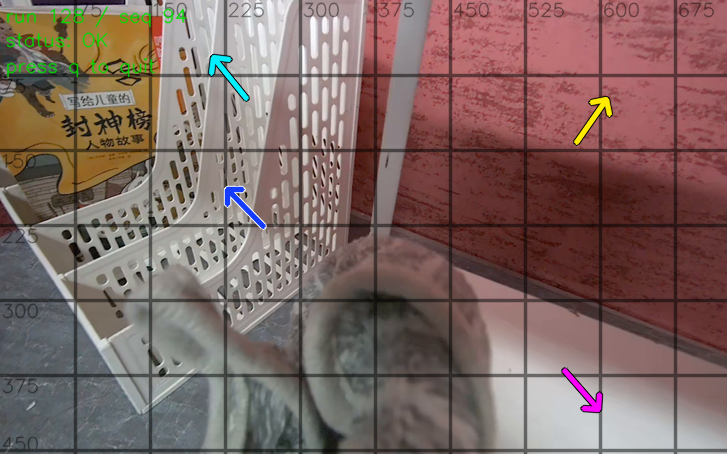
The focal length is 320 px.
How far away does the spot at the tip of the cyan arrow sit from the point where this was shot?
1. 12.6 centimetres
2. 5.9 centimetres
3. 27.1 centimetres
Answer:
3.
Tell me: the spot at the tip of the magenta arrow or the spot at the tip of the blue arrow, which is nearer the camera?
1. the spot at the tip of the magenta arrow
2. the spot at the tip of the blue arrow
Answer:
1.
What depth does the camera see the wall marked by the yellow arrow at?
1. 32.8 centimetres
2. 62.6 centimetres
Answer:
1.
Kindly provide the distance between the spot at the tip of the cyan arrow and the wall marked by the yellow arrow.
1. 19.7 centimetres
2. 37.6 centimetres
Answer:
2.
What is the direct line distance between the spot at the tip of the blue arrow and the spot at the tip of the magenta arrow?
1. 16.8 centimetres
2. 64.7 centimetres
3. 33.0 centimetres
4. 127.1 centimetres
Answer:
3.
